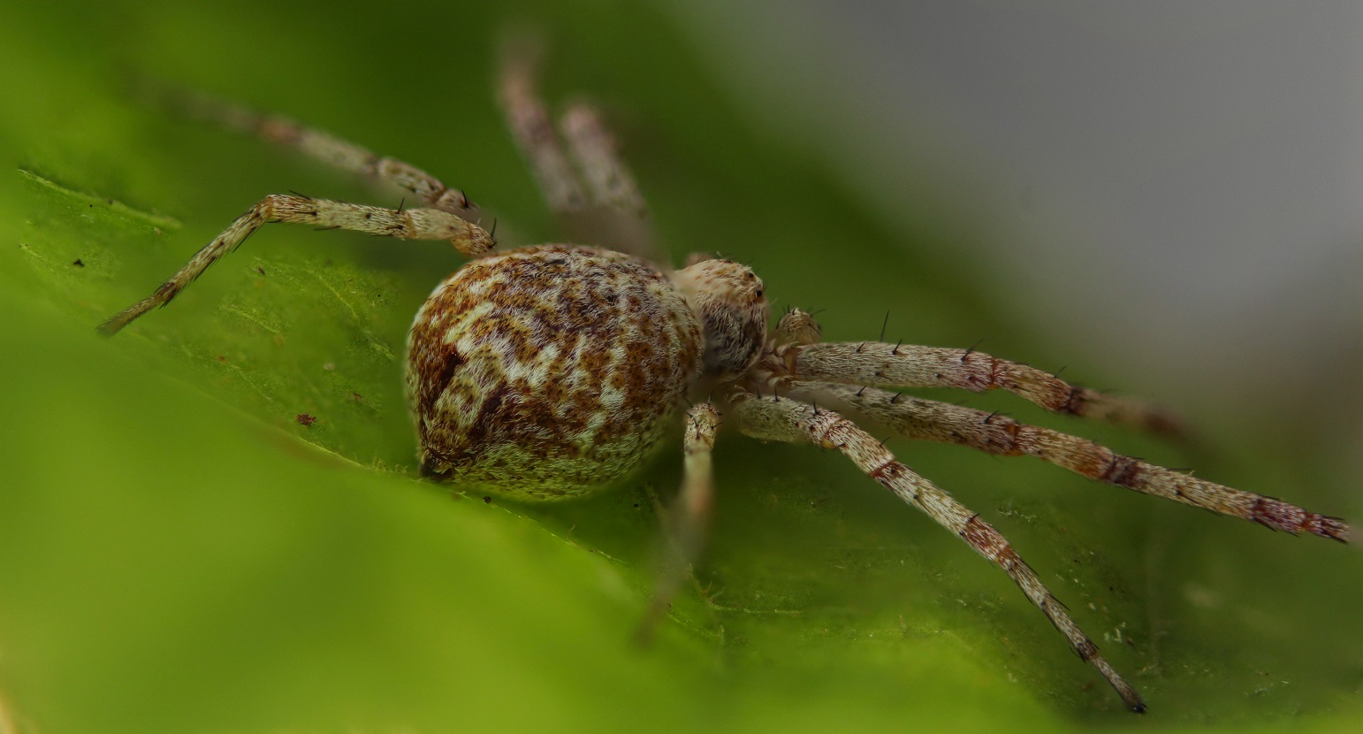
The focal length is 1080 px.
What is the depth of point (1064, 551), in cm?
1.3
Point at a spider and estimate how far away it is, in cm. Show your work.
Location: (672, 340)
Endpoints: (186, 110), (1340, 540)
Size in the image = √((1340 - 186)² + (540 - 110)²) = 1232 px
True size ≈ 1.6 cm
Distance from the camera = focal length · true size / size in the image = 1080 · 1.6 / 1232 = 1.4 cm
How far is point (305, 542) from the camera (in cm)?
1.0
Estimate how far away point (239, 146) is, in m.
0.015
